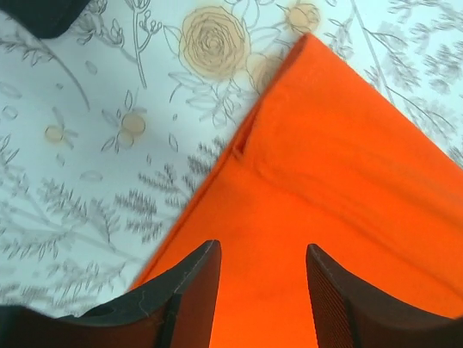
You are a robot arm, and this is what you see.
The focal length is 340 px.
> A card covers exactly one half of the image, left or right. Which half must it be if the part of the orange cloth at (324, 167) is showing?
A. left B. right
A. left
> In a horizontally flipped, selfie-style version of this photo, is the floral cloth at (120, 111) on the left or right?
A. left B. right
B. right
